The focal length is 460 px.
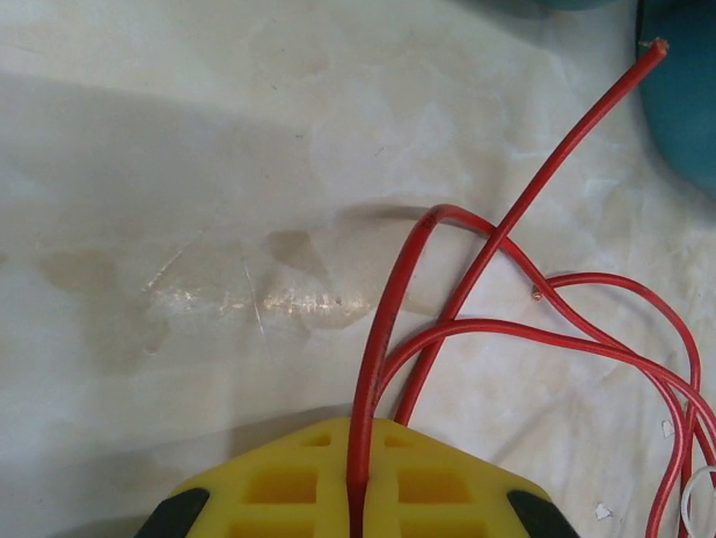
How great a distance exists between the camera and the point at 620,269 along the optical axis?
15.8 centimetres

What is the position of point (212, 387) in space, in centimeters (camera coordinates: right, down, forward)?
(-2.6, 2.1, 8.1)

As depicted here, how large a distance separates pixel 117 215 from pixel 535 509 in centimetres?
7.5

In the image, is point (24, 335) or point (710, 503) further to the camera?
point (710, 503)

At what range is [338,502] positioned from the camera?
0.201 feet

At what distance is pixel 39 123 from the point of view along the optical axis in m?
0.067

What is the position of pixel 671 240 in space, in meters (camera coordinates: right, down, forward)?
(0.125, -0.011, 0.181)

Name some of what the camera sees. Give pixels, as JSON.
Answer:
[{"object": "red strand", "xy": [392, 329]}]

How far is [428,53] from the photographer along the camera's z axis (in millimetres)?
109

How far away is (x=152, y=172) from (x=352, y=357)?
0.174 feet

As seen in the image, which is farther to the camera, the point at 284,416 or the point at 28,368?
the point at 284,416

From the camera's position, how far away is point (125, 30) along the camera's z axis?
0.240 feet

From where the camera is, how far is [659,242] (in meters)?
0.175

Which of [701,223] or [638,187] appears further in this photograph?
[701,223]

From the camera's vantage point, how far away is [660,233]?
17.6 centimetres

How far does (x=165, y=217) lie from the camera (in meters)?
0.076

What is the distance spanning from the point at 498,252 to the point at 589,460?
0.081 metres
